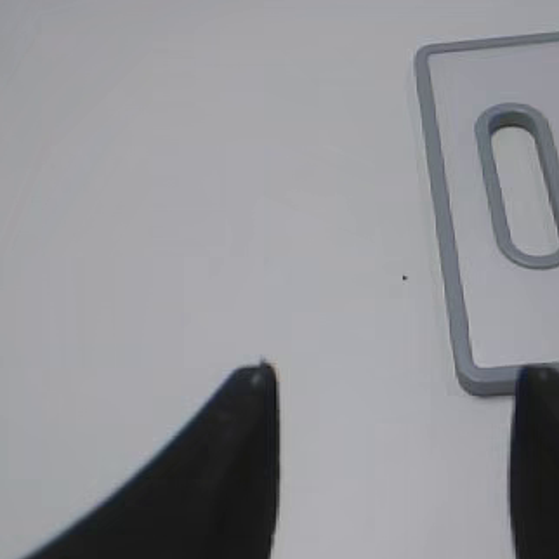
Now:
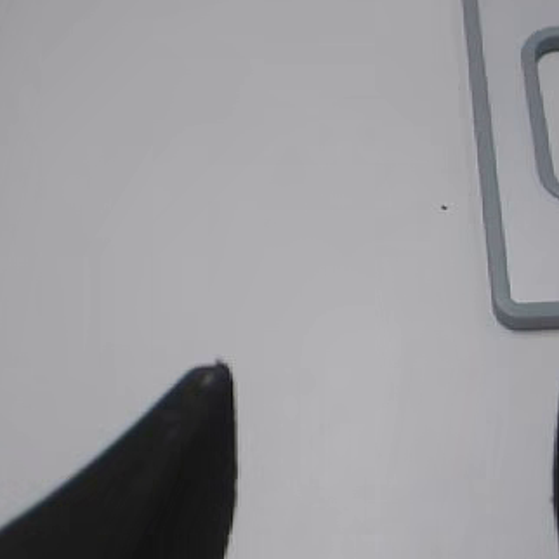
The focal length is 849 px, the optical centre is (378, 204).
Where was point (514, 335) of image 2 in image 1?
[476, 403]
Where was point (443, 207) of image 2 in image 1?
[403, 277]
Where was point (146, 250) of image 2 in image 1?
[102, 330]
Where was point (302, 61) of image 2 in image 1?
[262, 142]
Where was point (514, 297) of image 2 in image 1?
[477, 362]
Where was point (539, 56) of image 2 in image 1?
[492, 131]
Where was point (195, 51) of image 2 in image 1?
[155, 135]
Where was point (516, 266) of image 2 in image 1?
[477, 331]
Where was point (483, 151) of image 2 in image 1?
[441, 222]
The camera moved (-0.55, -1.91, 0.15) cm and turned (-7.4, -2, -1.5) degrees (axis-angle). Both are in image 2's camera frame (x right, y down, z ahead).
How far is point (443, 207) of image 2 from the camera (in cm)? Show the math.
Match in image 1: (403, 277)
Lens distortion: small
With the camera's turn undone = (403, 277) rotated by (7.4, 2, 1.5) degrees = (432, 168)
Shift in y = 168 - 207 = -39 px
Pixels from centre = 168 - 204 = -36 px
Depth = (focal length × move down - pixels from centre × move ahead) / shift = (849 × (-1.91) - (-36) × 0.15) / (-39) = (-1621.59 - (-5.4)) / (-39) = -1616.19 / (-39) = 41.4 cm
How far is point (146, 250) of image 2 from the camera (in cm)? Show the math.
Match in image 1: (102, 330)
Lens distortion: small
With the camera's turn undone = (102, 330) rotated by (7.4, 2, 1.5) degrees = (135, 212)
Shift in y = 212 - 250 = -38 px
Pixels from centre = 212 - 204 = 8 px
Depth = (focal length × move down - pixels from centre × move ahead) / shift = (849 × (-1.91) - 8 × 0.15) / (-38) = (-1621.59 - 1.2) / (-38) = -1622.79 / (-38) = 42.7 cm
